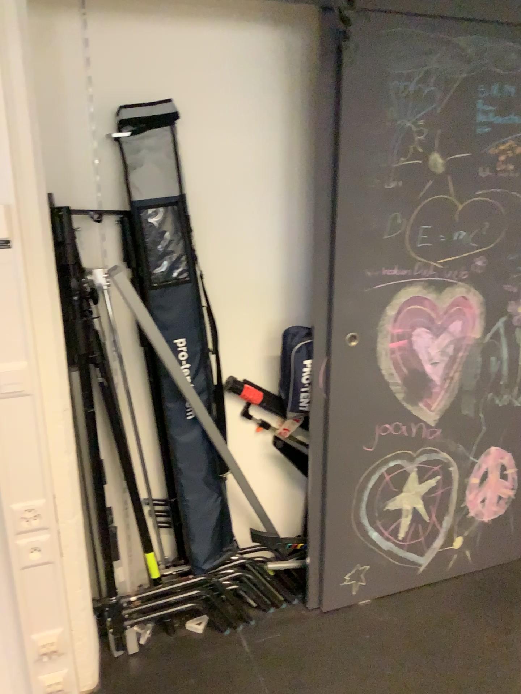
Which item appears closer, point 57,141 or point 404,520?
point 57,141

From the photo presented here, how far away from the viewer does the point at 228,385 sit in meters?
2.10

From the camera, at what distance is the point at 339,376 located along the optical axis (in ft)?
6.25

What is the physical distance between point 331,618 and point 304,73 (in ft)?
6.31

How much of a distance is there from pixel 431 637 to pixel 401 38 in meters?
1.96

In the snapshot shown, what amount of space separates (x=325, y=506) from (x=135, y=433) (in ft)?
2.36

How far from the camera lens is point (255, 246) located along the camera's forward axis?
200 cm

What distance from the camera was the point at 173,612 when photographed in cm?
206

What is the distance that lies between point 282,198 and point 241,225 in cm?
17

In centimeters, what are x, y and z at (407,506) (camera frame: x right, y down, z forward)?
(55, 63, 216)

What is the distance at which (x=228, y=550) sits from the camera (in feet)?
7.04

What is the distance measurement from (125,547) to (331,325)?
1087 mm

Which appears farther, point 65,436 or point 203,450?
point 203,450

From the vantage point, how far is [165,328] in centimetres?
175

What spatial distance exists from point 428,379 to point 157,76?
134cm

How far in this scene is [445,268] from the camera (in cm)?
193

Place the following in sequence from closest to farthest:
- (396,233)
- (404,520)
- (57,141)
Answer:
(57,141)
(396,233)
(404,520)

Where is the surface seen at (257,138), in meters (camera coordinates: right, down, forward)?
(-0.01, -0.67, 1.90)

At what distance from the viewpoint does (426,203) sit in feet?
6.03

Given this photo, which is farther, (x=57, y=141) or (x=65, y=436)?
(x=57, y=141)

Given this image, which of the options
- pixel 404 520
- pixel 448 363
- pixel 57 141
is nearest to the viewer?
pixel 57 141

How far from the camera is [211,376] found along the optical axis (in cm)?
201

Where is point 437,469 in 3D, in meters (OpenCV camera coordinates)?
(0.66, 0.49, 2.16)
